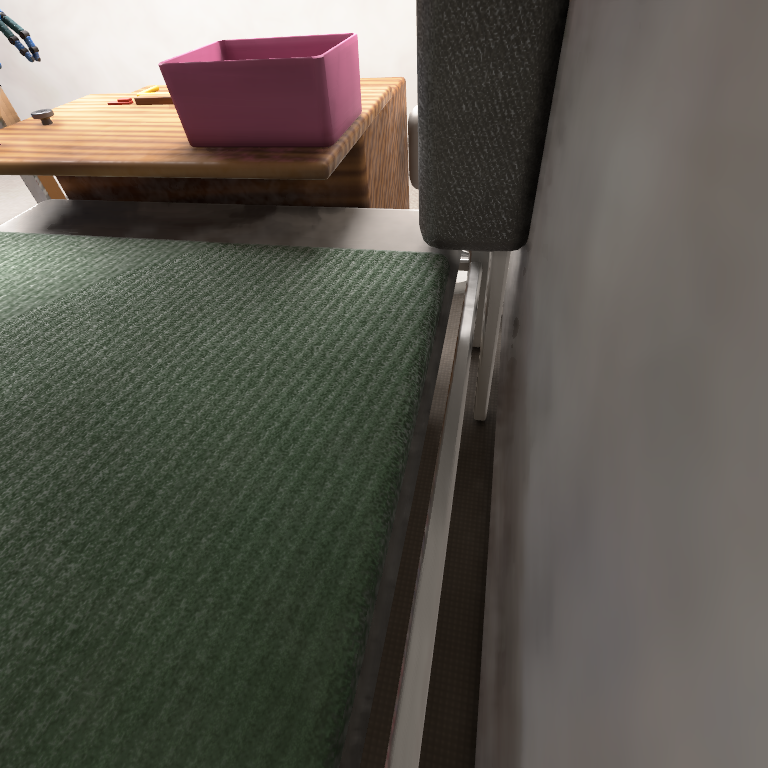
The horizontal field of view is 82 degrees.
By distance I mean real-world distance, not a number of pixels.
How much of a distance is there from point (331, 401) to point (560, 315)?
33.5 cm

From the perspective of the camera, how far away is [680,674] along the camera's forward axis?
138 millimetres

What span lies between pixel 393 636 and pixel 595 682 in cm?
82.4

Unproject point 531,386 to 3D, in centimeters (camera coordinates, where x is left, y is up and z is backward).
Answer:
(-19.5, -0.3, -58.3)

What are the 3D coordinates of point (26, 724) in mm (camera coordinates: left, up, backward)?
(313, -298, -385)

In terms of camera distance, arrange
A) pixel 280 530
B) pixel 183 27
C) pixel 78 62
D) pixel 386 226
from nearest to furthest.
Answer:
pixel 280 530, pixel 386 226, pixel 183 27, pixel 78 62

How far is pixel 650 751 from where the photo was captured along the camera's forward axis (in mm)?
152

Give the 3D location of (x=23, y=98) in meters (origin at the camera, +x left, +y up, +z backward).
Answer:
(2.898, 2.295, -3.536)

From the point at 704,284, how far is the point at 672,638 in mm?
119

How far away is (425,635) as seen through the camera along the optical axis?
0.627 meters

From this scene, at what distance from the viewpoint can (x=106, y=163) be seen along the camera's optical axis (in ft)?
3.235

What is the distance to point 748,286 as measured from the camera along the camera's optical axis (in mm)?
125

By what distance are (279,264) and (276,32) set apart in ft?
9.300

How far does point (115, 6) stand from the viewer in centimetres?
294.0

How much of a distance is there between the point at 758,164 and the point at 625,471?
0.428ft

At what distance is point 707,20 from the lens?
17.2 centimetres

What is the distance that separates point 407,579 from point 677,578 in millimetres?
952

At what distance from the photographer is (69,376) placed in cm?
71.1

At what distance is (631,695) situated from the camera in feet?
0.564

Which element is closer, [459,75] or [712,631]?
[712,631]

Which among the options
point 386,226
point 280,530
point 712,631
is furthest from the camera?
point 386,226

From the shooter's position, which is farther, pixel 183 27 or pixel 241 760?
pixel 183 27

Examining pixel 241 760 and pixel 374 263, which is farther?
pixel 374 263
